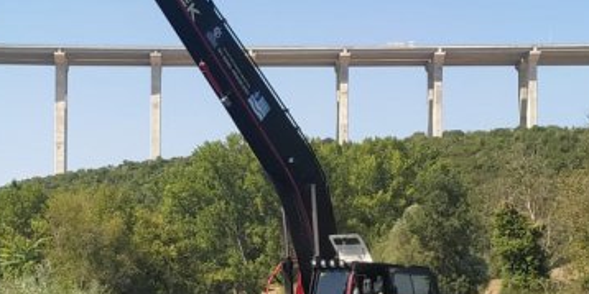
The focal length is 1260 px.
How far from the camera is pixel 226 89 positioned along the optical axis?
2465 centimetres

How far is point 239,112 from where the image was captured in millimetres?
24668

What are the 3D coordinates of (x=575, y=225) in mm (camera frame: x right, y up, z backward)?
(13922, -3927, -62724)

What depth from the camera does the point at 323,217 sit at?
2478 centimetres

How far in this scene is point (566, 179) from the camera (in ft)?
243

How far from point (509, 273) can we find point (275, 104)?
1950 inches

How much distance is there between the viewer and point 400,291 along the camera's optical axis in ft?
75.5

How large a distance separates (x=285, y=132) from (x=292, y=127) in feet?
0.53

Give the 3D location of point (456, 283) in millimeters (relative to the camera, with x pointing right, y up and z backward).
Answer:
(10089, -8505, -78438)

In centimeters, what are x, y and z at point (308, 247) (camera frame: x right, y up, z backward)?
(27, -196, -2455)

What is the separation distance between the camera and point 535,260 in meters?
71.9

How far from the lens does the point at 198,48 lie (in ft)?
81.3

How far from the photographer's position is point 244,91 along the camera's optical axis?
24.7m

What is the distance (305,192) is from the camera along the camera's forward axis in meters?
24.8
